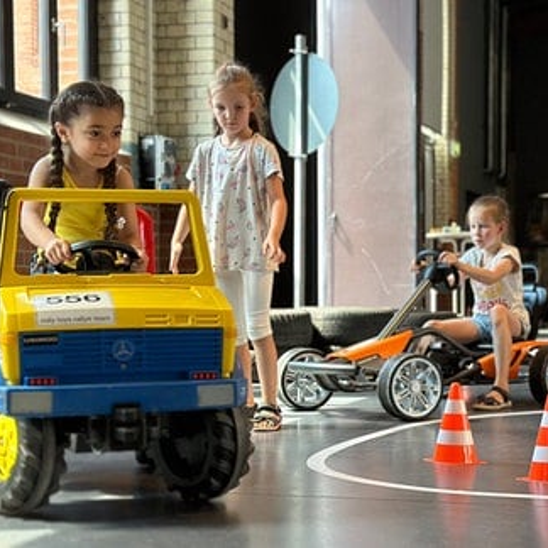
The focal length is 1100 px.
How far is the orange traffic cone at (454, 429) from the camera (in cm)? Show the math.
Edges: (452, 383), (470, 464)
Real span: about 31.6 cm
Span in pixels = sqrt((470 - 452)^2 + (464 - 383)^2) = 83 px
Distance from the camera = focal length * real span / span in pixels = 1100 * 31.6 / 83 = 418.8 cm
